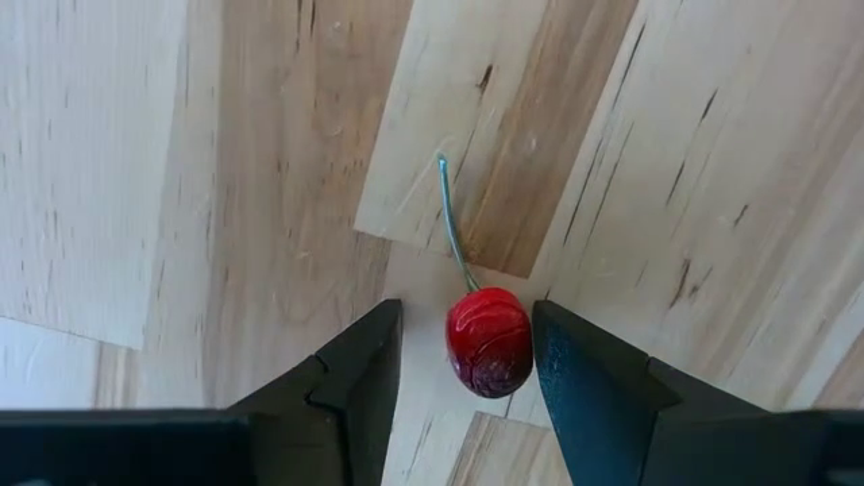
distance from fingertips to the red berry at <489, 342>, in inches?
It measures 0.5 in.
